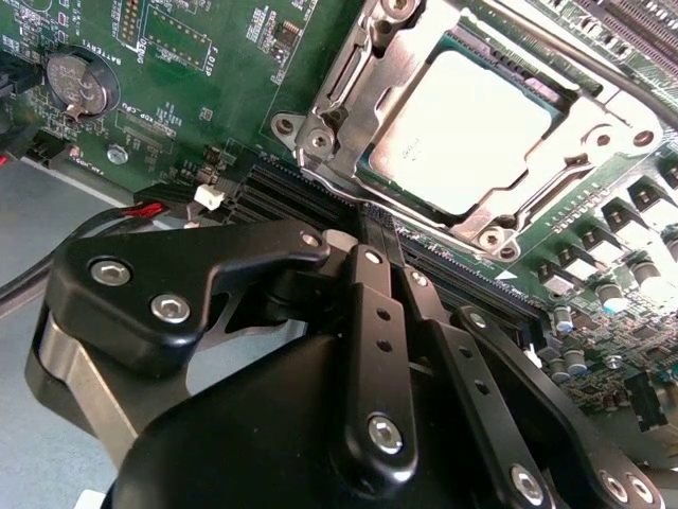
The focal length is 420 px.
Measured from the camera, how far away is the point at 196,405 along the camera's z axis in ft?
0.204

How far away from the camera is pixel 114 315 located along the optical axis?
2.64 inches

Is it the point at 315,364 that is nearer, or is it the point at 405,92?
the point at 315,364

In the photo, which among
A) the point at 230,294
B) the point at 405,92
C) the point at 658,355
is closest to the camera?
the point at 230,294

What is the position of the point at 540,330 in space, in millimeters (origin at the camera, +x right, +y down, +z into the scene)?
(82, 32, 169)

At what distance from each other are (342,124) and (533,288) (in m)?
0.102

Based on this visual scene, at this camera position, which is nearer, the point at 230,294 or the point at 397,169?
the point at 230,294

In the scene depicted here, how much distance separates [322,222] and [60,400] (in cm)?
10.4

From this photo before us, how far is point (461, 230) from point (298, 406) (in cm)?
9.9

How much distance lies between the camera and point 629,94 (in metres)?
0.114

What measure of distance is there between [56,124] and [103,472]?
0.124 m

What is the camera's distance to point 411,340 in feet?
0.350

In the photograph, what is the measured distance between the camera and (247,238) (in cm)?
10.1

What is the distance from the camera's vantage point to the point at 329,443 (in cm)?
6.5

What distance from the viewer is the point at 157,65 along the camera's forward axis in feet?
0.440

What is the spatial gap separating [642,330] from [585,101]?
0.114 meters

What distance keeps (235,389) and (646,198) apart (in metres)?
0.137

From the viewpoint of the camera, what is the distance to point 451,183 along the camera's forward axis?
0.135m

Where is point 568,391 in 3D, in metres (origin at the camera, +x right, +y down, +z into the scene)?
(0.117, 0.071, 0.212)

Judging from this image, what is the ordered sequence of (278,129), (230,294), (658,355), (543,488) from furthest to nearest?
1. (658,355)
2. (278,129)
3. (230,294)
4. (543,488)

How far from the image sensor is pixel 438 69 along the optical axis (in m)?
0.112

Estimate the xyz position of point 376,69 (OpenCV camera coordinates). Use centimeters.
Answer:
(1.1, -5.1, 11.6)
